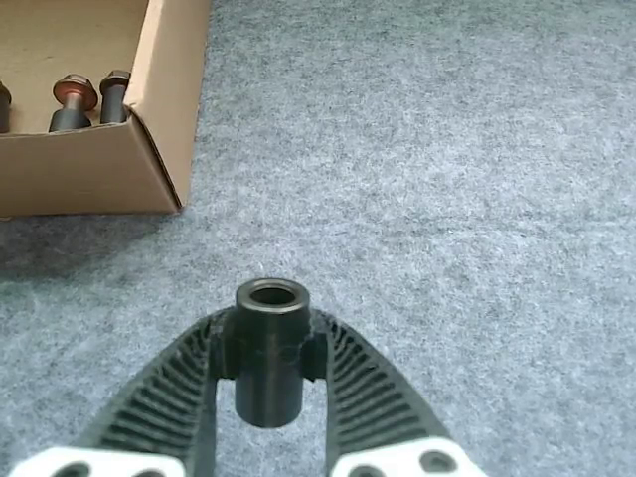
1. Tell me if the spot at <336, 281> is nearer to the camera than 30 centimetres. Yes or no?
yes
2. Tell me if the spot at <104, 17> is nearer to the camera than 10 centimetres. Yes or no?
no
3. Tell me if the spot at <332, 285> is nearer to the camera than 8 centimetres. Yes or no?
no
4. Tell me if the sleeve at <269, 378> is nearer to the camera than 8 centimetres. Yes or no?
no
5. Tell me if the spot at <51, 49> is nearer to the camera than 20 centimetres. Yes or no?
no
6. Tell me if the spot at <59, 76> is nearer to the camera than 40 centimetres. Yes or no?
yes
